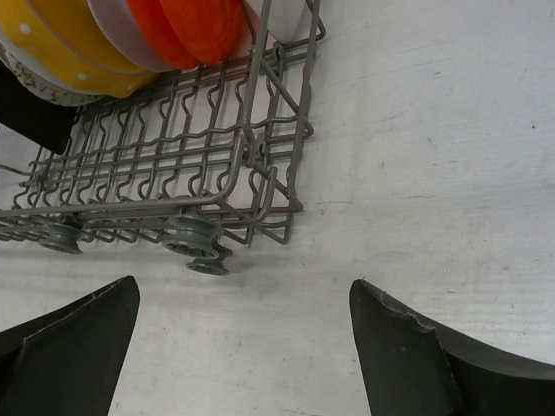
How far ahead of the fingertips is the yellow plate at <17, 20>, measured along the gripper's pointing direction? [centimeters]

Around 21.0 cm.

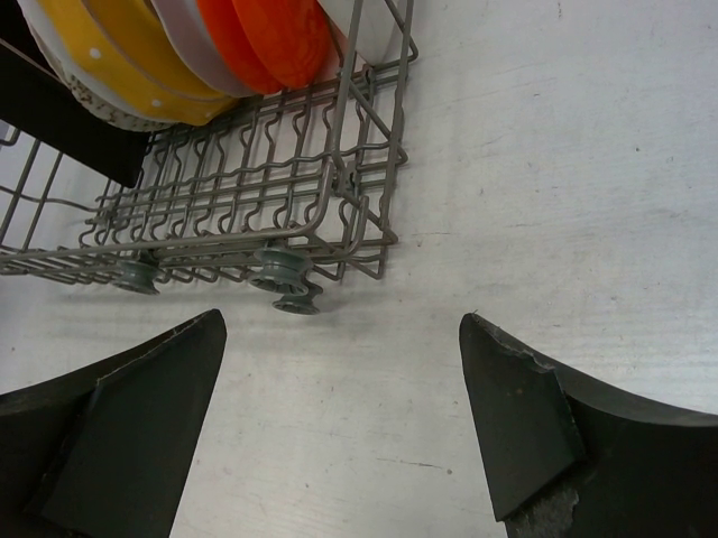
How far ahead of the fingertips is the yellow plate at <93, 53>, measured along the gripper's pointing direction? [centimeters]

Around 21.1 cm.

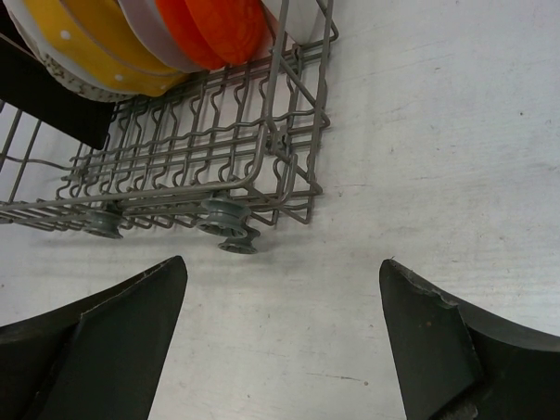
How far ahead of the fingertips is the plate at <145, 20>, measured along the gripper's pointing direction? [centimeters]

Around 24.1 cm.

